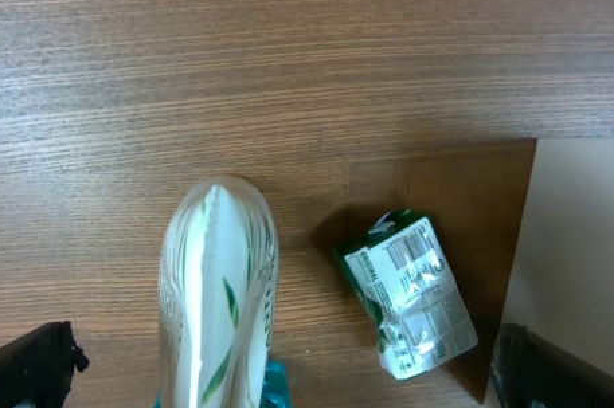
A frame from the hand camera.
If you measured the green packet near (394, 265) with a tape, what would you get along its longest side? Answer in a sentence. The longest side of the green packet near (394, 265) is approximately 9 cm.
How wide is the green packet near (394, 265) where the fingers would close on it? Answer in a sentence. The real-world width of the green packet near (394, 265) is close to 5 cm.
